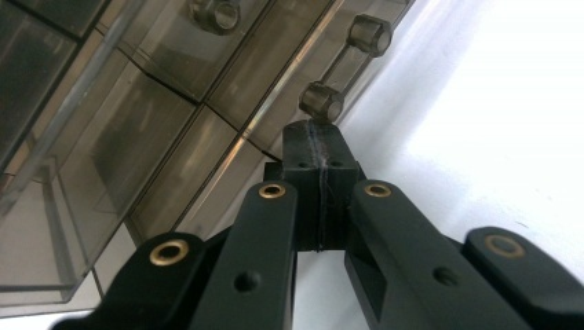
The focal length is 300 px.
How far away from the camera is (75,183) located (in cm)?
8.1

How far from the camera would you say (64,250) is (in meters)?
0.088

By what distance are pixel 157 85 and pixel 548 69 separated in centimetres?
10.7

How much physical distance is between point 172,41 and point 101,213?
0.181 ft

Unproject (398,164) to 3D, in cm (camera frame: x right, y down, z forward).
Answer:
(3.3, 0.0, 9.4)

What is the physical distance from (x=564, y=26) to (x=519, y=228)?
5.8cm

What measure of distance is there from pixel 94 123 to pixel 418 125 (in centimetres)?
9.2

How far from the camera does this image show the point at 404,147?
9.5 cm

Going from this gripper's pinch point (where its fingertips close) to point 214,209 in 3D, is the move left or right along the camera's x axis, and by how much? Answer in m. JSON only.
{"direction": "left", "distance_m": 0.034}

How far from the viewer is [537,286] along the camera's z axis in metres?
0.050

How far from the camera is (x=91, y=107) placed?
0.074 meters

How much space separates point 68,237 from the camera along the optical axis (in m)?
0.087

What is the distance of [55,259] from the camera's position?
88 millimetres

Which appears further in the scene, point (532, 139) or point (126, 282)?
point (532, 139)

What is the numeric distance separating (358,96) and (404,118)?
17 millimetres

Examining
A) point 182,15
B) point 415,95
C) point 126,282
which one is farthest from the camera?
point 415,95

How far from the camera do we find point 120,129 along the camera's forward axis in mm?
82

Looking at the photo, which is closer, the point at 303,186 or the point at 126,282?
the point at 126,282

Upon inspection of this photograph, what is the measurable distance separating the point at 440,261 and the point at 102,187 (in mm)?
88

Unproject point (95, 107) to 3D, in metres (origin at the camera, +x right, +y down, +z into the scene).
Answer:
(-0.050, -0.015, 0.075)

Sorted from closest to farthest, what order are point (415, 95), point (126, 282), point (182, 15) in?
point (126, 282)
point (182, 15)
point (415, 95)

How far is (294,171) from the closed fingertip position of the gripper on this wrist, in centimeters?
3.0

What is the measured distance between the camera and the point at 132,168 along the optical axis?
0.292 feet

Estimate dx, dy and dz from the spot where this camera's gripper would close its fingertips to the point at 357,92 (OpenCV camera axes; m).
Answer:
(0.017, -0.020, -0.006)

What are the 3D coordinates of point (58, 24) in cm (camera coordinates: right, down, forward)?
(-5.0, -3.0, 6.3)

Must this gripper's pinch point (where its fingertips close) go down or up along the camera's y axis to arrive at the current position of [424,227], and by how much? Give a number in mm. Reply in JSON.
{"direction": "down", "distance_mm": 17}

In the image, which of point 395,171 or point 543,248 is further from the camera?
point 395,171
